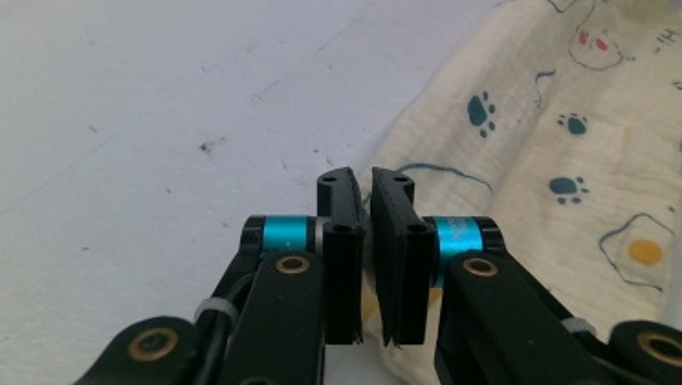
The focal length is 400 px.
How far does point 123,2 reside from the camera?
0.817 feet

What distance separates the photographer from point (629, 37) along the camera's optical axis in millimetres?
248

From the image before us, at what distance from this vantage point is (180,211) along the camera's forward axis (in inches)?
6.43

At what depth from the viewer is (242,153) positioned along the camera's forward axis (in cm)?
18.4

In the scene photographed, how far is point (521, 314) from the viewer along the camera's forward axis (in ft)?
0.198

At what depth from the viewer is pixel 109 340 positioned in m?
0.133

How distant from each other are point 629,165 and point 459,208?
0.330 feet

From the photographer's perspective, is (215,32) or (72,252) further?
(215,32)

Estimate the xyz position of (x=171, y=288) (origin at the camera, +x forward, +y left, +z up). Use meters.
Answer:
(0.145, 0.063, -0.036)

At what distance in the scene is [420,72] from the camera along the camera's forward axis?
234 mm

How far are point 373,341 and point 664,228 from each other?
5.13 inches

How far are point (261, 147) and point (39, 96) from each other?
12.3cm

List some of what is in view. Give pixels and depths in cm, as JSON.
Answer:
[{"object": "cloth", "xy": [574, 147], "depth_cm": 19.4}]

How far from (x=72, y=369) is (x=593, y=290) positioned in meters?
0.186

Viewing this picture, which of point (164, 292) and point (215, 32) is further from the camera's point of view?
point (215, 32)

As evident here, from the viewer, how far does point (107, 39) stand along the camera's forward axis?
0.740 feet

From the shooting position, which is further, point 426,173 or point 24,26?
point 24,26

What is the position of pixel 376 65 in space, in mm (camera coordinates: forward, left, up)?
(233, -21, 75)
